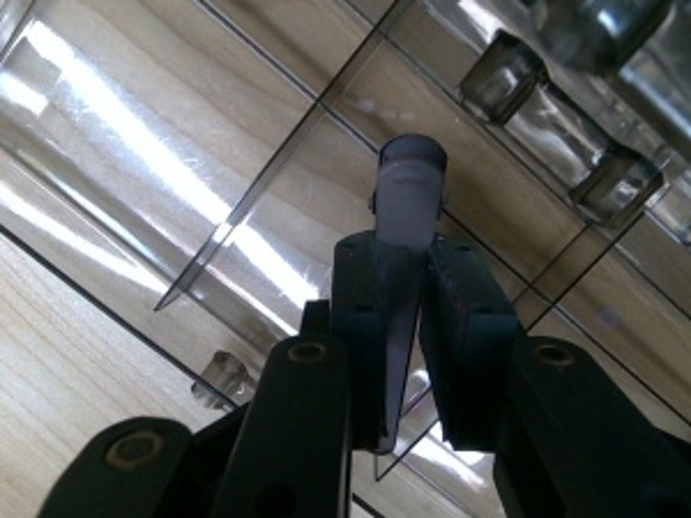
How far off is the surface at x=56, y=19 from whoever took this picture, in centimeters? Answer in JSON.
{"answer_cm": 13.0}
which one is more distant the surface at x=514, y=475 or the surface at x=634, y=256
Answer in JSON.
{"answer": "surface at x=634, y=256"}
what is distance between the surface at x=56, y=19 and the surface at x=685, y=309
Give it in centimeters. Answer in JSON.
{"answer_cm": 18.5}
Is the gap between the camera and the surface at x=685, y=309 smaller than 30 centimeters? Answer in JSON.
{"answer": true}
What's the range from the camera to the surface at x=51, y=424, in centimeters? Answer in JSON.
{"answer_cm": 15.3}
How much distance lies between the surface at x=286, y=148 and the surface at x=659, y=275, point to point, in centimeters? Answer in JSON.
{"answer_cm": 10.7}
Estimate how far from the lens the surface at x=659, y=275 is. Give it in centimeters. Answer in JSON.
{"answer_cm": 13.4}
